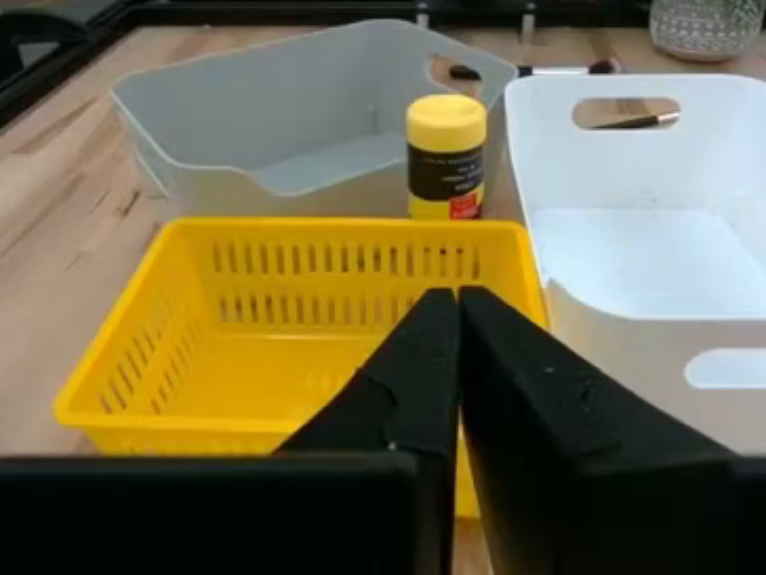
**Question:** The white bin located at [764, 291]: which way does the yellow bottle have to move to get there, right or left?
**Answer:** right

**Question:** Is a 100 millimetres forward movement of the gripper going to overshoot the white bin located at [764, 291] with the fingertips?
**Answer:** No.

